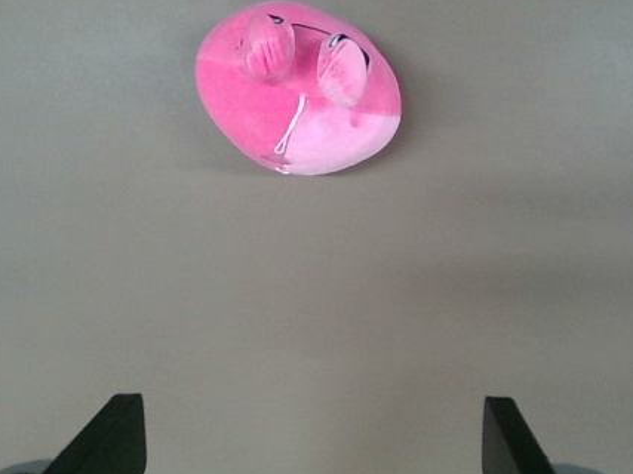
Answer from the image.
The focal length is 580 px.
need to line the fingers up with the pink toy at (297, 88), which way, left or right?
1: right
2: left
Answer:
2
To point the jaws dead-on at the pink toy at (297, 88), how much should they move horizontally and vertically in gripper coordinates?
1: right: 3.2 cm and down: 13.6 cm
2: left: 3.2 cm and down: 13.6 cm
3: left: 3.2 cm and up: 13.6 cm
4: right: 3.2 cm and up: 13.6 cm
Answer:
3
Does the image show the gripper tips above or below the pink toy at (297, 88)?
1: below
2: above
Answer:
1
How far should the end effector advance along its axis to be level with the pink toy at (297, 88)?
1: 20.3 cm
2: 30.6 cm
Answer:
2
